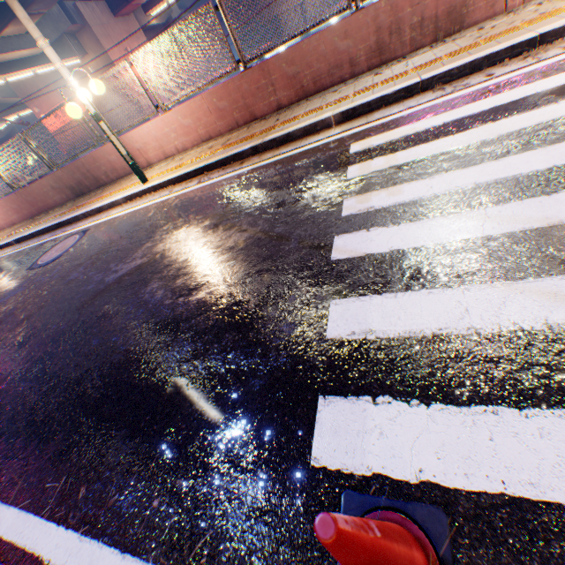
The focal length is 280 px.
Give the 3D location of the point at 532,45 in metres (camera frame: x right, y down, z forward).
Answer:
(3.30, -3.13, 3.73)

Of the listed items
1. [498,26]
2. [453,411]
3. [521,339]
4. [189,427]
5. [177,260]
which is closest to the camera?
[453,411]

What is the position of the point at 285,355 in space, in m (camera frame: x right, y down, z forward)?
(0.02, 0.49, 1.89)

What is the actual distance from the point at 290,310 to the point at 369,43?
6.15 m

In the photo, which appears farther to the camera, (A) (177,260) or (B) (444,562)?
(A) (177,260)

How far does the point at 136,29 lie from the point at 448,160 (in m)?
36.3

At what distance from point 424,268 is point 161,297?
8.55 ft

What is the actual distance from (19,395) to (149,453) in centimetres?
210

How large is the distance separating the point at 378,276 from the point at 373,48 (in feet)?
19.2

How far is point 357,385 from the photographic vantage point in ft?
5.11

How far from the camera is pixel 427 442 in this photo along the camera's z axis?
125 cm

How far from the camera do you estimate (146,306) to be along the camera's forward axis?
311cm

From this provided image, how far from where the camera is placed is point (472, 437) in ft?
3.94

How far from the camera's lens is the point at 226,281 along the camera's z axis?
2832 millimetres

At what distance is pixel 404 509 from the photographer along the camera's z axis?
111cm

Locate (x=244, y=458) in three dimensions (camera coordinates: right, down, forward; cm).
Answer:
(-21, 95, 152)

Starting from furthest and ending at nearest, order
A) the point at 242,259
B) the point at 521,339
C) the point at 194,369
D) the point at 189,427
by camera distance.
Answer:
the point at 242,259, the point at 194,369, the point at 189,427, the point at 521,339

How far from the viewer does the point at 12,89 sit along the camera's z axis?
29.3 metres

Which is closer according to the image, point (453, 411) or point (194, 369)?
point (453, 411)

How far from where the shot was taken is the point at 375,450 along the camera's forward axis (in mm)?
1306

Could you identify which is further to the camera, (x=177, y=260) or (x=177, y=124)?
(x=177, y=124)

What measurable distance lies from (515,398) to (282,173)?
13.0ft

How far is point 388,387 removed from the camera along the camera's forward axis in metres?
1.48
